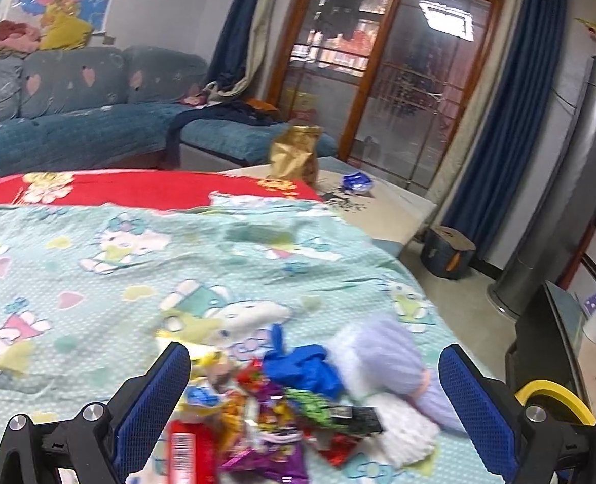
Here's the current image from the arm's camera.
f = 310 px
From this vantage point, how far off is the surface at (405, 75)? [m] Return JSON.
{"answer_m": 2.15}

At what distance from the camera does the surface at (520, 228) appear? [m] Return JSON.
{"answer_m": 1.79}

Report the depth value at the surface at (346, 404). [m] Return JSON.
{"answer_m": 0.24}

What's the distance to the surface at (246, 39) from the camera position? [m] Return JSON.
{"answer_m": 2.22}

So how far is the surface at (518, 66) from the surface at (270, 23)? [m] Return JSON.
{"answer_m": 2.04}

